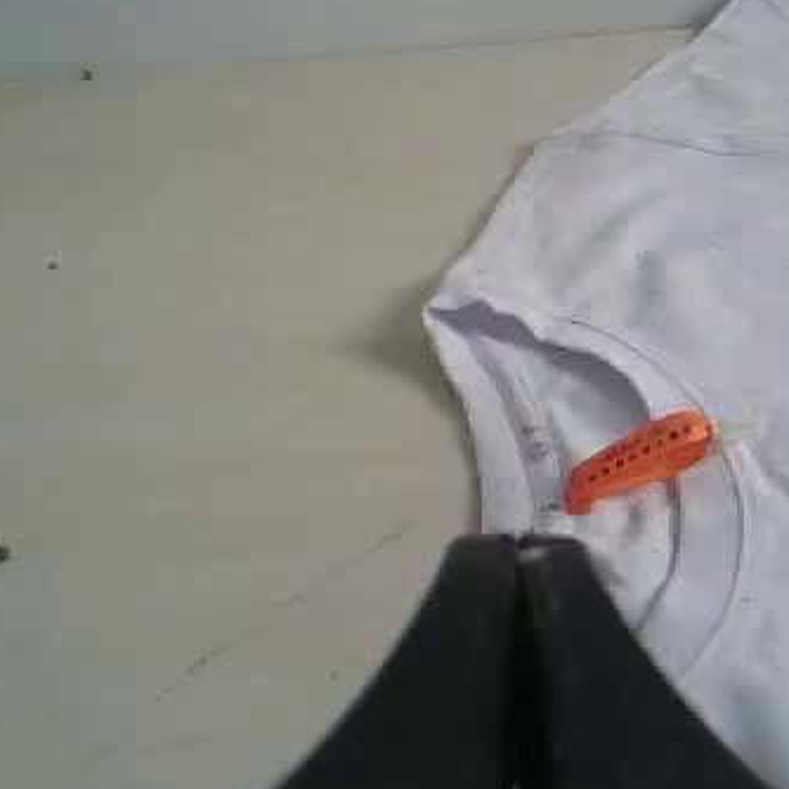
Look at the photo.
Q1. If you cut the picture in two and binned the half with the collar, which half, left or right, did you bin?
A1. right

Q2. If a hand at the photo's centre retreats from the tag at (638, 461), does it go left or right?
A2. left

